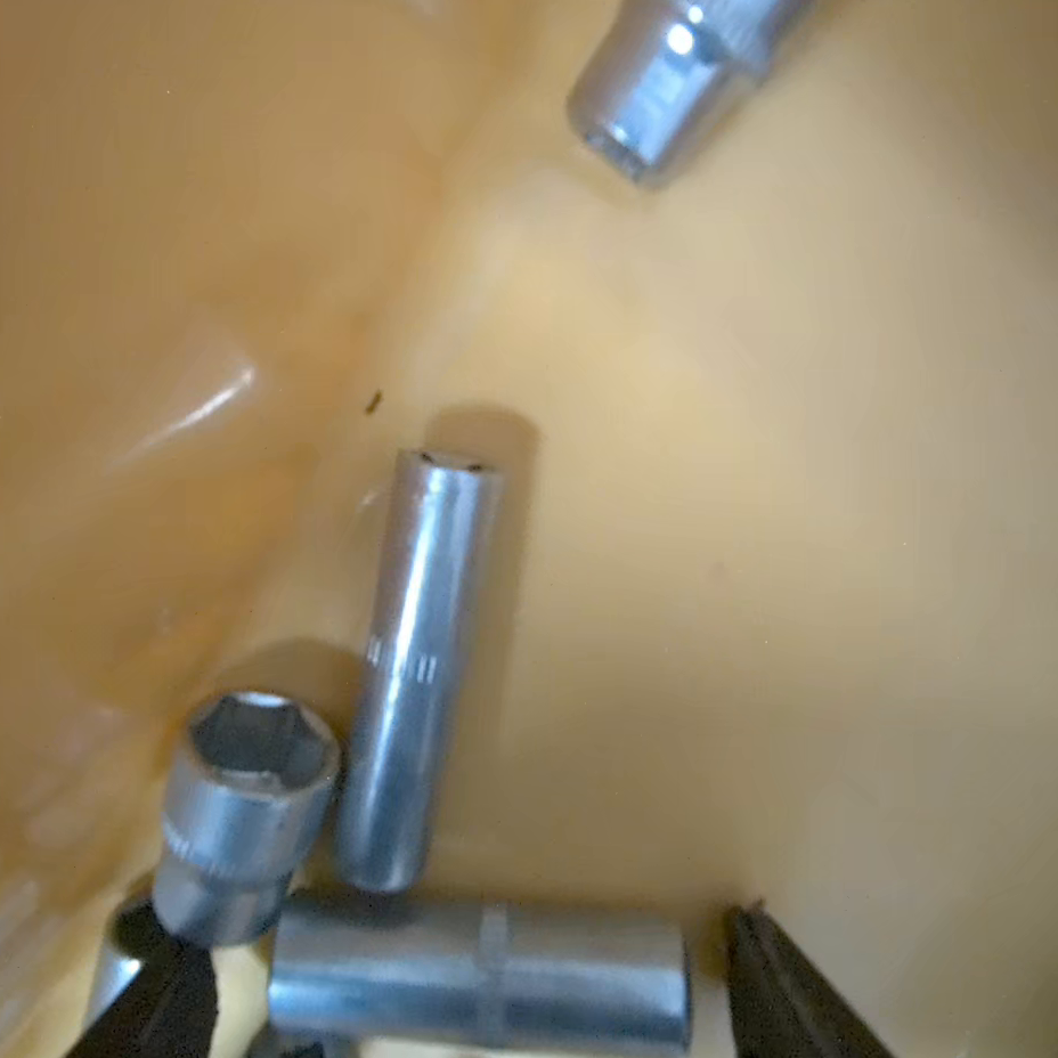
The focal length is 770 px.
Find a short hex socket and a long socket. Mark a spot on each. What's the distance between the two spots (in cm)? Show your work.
Short hex socket: pixel (249, 819), depth ≈ 8.4 cm
Long socket: pixel (479, 977), depth ≈ 8.8 cm
Offset in the image plane ≈ 3.1 cm
Depth offset = 8.8 - 8.4 = 0.4 cm
Total distance = √(offset in the image plane² + depth offset²) = √(3.1² + 0.4²) = 3.1 cm
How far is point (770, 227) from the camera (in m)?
0.079
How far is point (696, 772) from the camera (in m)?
0.092
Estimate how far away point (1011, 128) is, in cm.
7.6
